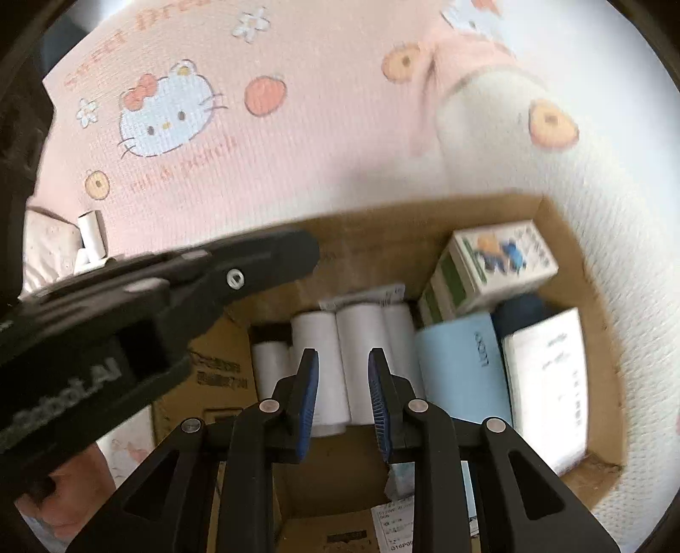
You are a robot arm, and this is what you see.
[INFO] the point at x=514, y=97 range from camera: 0.193 m
